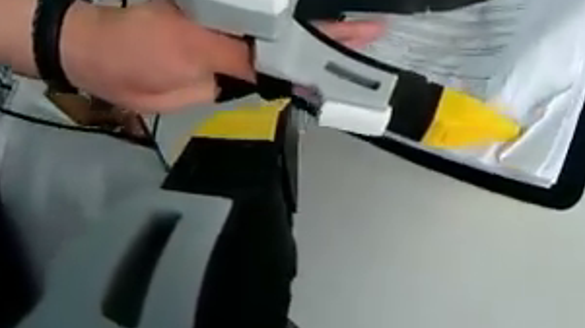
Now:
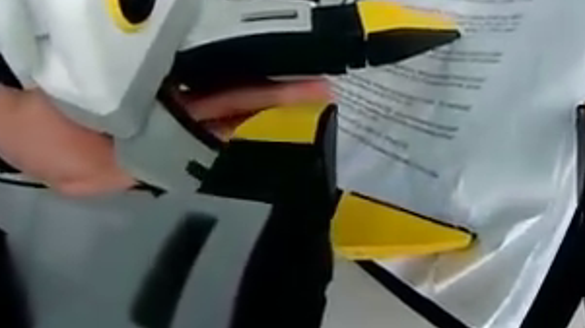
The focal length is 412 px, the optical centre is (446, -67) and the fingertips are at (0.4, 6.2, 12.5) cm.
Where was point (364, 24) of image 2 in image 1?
out of view
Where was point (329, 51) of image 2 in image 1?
out of view
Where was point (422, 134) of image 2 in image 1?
[471, 57]
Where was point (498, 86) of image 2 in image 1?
[523, 33]
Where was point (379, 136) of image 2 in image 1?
[432, 64]
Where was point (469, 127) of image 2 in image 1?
[507, 52]
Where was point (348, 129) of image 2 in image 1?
[405, 59]
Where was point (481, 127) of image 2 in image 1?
[516, 51]
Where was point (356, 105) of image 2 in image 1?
[406, 45]
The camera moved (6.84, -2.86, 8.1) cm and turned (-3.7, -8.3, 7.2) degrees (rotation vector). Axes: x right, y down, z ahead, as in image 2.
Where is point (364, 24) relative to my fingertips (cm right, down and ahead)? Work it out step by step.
Match in image 1: out of view, so can't triangulate
Depth by eye ≈ 18.1 cm
Right of the camera = (x − centre x) × depth / focal length = (364 − 446) × 18.1 / 412 = -3.6 cm
Down from the camera = (y − centre y) × depth / focal length = (24 − (-67)) × 18.1 / 412 = 4.0 cm
From the fingertips = (right, down, depth) − fingertips = (-3.6, 4.0, 18.1) − (0.4, 6.2, 12.5) = (-4.0, -2.2, 5.6) cm
Between the fingers? no
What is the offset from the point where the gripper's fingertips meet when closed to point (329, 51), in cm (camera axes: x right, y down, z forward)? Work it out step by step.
Match in image 1: out of view, so can't triangulate
Depth by eye ≈ 17.5 cm
Right of the camera ≈ -5.3 cm
Down from the camera ≈ 5.3 cm
From the fingertips = (right, down, depth) − fingertips = (-5.3, 5.3, 17.5) − (0.4, 6.2, 12.5) = (-5.7, -0.9, 5.0) cm
Between the fingers? no
